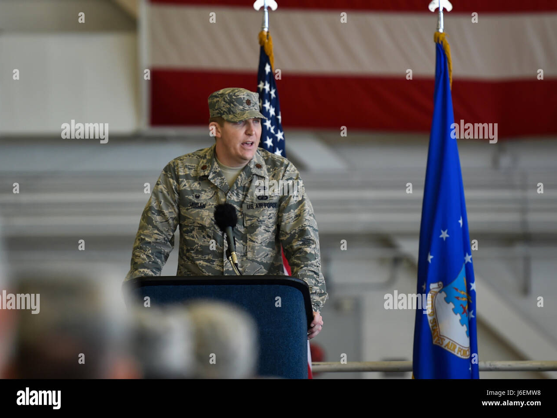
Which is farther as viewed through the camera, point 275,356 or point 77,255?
point 77,255

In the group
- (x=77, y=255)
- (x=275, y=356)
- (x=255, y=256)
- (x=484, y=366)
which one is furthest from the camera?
(x=77, y=255)

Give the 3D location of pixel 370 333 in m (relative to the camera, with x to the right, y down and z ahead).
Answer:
(0.73, 0.99, 10.37)

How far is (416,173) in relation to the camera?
33.6ft

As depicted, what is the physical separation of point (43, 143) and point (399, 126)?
9.49 ft

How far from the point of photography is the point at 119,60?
10.3 m

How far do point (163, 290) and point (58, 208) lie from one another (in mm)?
8014

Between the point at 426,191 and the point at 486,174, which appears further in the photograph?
the point at 486,174

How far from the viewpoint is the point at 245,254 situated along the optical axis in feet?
13.8

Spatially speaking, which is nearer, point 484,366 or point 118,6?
point 484,366

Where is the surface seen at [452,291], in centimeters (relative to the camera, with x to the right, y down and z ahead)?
(71, 34, 534)

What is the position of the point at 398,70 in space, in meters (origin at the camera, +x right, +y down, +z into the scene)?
(0.90, -1.04, 9.81)

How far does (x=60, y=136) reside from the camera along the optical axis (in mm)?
10453

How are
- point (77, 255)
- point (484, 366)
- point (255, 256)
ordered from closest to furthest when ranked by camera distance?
1. point (255, 256)
2. point (484, 366)
3. point (77, 255)

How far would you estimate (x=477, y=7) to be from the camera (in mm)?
10015

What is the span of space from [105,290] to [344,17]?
356 inches

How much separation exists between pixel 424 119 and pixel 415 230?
94 centimetres

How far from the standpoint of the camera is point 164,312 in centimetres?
123

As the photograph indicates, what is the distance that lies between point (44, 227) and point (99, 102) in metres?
1.07

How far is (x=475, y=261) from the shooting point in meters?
10.4

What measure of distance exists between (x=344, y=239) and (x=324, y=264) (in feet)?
0.87

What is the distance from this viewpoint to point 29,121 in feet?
33.7

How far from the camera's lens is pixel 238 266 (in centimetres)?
407
